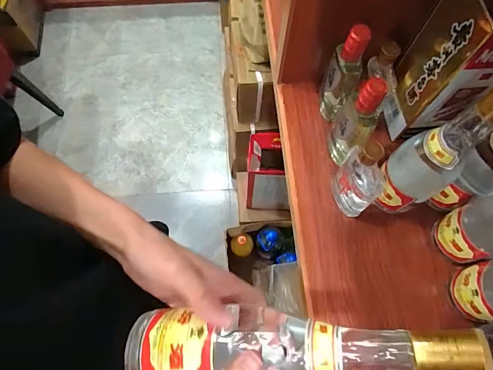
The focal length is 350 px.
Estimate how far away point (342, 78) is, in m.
0.481
